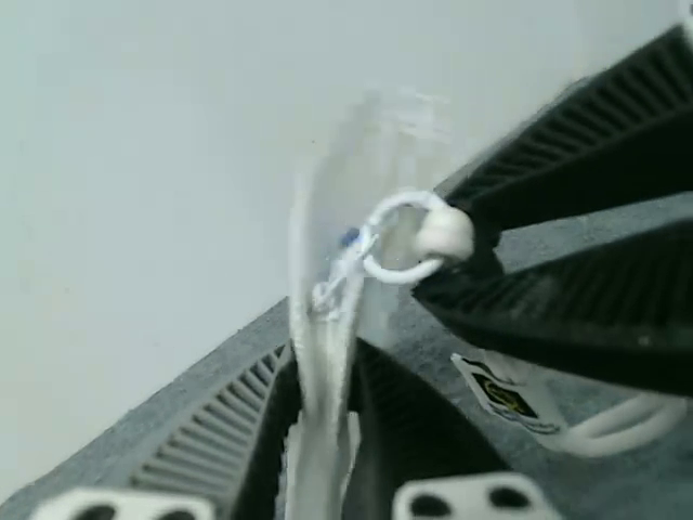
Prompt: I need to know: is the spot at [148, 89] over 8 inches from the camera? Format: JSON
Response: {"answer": true}

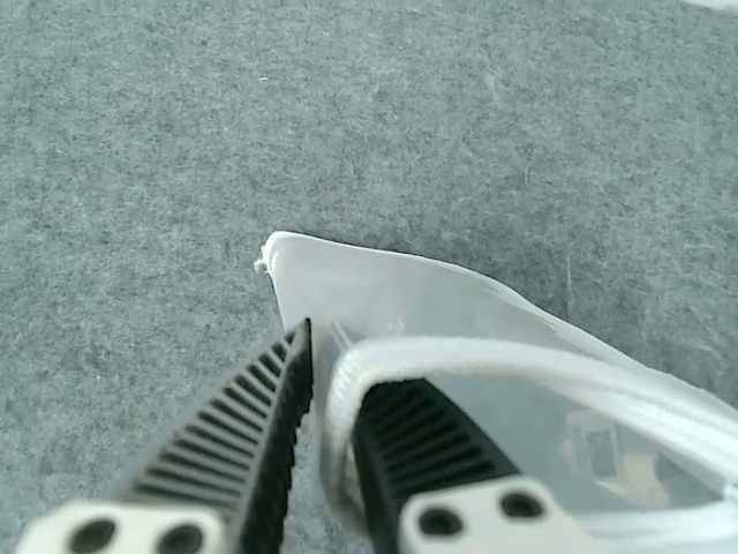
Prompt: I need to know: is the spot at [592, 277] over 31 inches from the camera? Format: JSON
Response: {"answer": false}

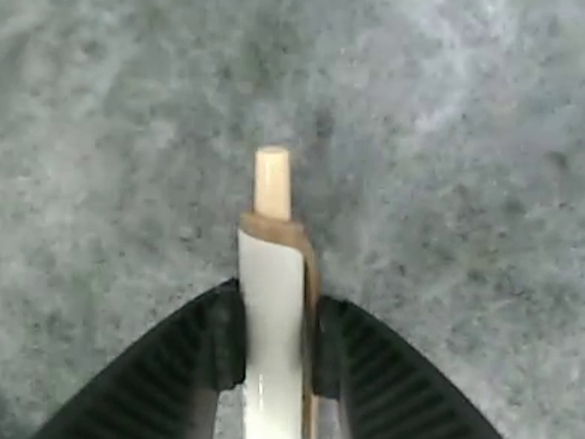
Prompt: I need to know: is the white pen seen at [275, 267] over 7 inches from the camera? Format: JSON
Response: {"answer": false}

